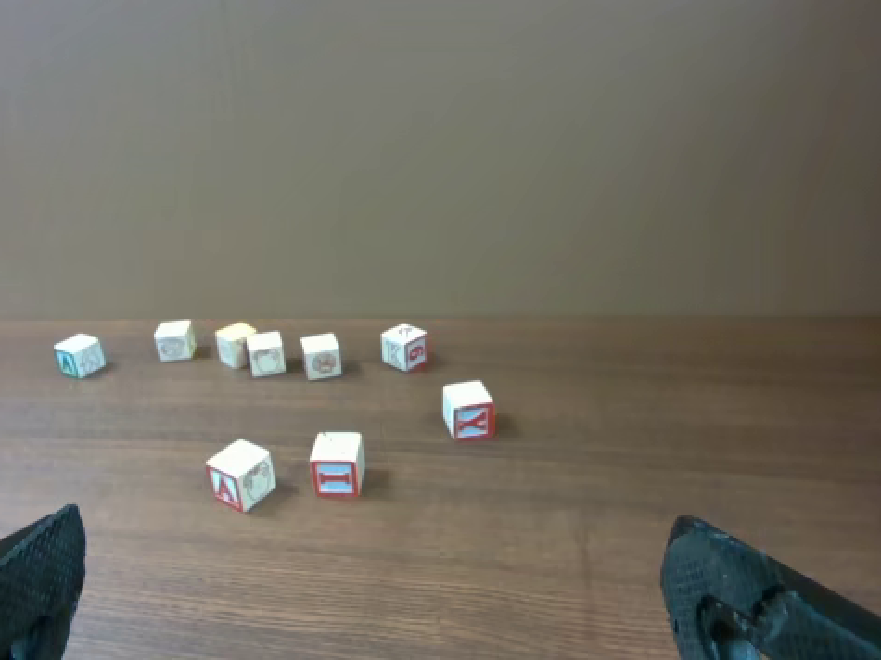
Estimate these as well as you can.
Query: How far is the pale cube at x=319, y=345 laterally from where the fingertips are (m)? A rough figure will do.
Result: left: 0.05 m
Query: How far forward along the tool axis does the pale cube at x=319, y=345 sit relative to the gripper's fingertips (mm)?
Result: roughly 392 mm
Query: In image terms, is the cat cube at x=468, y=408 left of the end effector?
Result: no
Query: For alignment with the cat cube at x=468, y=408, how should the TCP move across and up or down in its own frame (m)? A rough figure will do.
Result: right: 0.06 m, down: 0.16 m
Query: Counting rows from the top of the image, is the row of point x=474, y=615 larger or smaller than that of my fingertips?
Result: larger
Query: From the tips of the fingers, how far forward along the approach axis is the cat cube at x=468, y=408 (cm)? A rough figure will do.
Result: roughly 29 cm
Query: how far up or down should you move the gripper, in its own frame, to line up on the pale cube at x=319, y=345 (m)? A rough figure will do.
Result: down: 0.16 m
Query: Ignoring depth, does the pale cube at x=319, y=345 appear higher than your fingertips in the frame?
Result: yes
